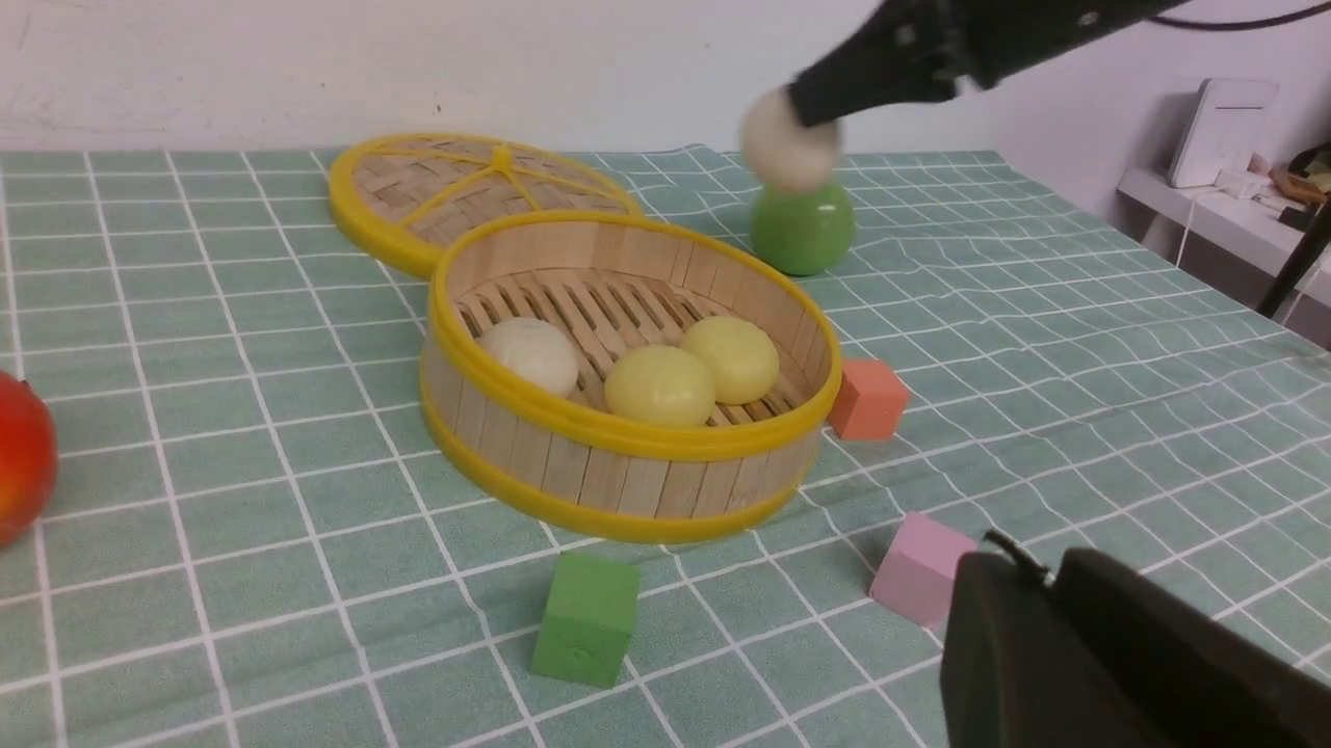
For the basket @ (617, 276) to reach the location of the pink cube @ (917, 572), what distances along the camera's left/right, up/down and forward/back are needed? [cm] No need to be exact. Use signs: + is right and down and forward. 15, 16, -18
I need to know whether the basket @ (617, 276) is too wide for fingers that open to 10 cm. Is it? Yes.
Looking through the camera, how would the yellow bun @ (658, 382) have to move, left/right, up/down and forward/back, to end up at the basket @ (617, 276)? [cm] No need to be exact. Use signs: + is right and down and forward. -3, -7, 15
